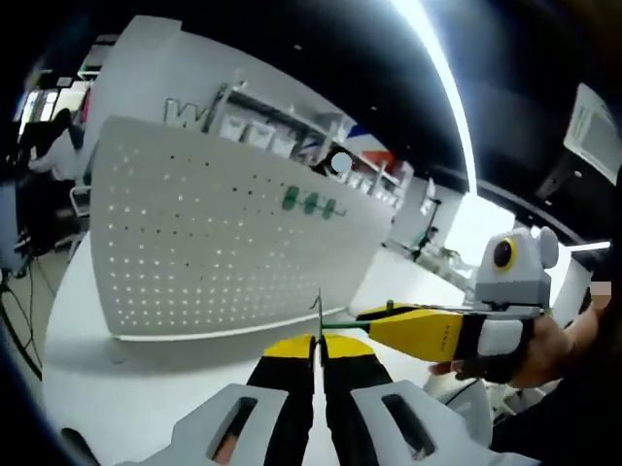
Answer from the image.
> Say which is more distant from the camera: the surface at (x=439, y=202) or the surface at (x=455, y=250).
the surface at (x=455, y=250)
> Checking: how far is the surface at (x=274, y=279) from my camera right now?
0.413 meters
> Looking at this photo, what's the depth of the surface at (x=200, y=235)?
0.275 meters
